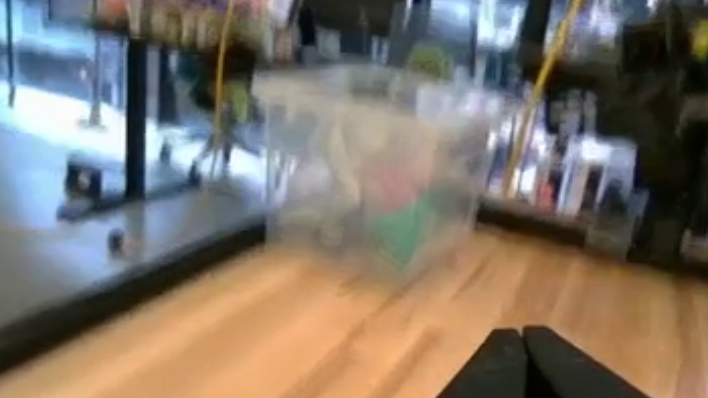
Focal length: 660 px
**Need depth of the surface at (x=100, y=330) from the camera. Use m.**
around 0.472 m

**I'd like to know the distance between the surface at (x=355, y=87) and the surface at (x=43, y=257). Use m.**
around 2.362 m

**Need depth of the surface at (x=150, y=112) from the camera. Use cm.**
around 425.2 cm

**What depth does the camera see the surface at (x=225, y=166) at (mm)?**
around 3881 mm

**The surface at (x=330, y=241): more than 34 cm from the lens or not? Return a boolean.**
true

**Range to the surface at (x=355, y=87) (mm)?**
around 644 mm

